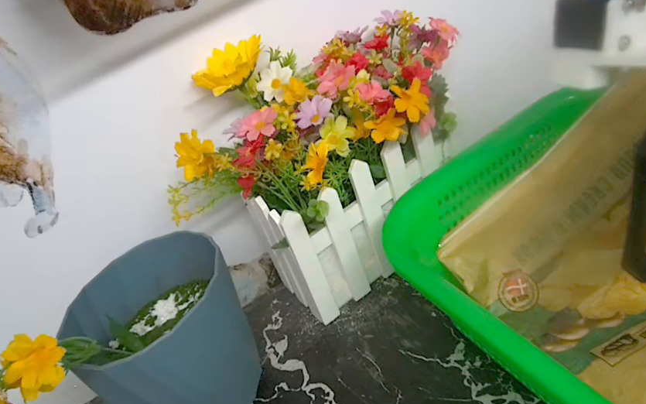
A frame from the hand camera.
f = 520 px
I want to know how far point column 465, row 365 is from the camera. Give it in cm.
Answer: 39.7 cm
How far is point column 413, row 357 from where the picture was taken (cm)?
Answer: 41.9 cm
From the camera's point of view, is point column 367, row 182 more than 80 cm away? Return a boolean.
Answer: false
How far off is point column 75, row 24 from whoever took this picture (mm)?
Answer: 422 mm
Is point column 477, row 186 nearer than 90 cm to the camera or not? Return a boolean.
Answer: true
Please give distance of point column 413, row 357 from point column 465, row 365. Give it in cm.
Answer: 4.2 cm
